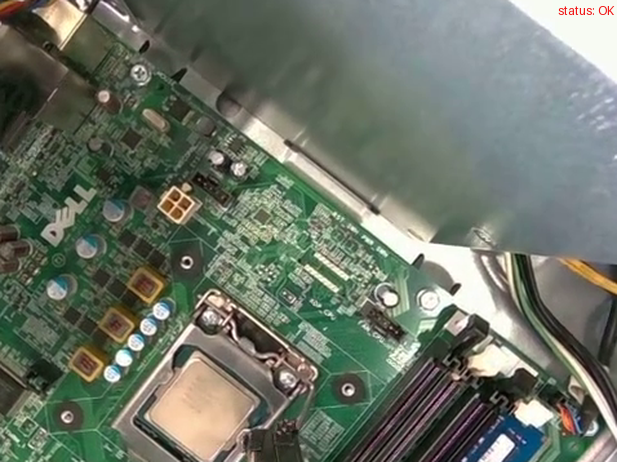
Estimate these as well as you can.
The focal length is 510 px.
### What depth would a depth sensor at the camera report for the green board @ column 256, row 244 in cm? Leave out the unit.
18.8

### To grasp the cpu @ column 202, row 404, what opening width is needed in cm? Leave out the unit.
3.0

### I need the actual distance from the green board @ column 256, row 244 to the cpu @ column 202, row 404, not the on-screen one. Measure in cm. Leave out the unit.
6.1

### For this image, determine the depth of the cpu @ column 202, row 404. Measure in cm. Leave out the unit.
18.4

